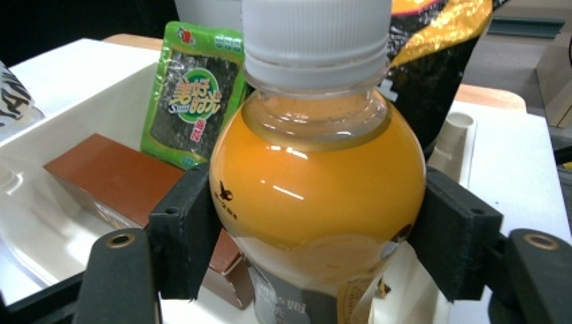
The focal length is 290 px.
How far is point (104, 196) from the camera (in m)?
0.196
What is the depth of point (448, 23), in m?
0.128
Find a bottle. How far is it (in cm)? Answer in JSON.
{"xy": [319, 162], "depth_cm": 6.4}
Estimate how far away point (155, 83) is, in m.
0.281
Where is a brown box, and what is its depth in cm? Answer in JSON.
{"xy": [118, 181], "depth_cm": 20.5}
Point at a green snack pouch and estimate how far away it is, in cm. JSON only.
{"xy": [198, 88], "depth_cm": 26.2}
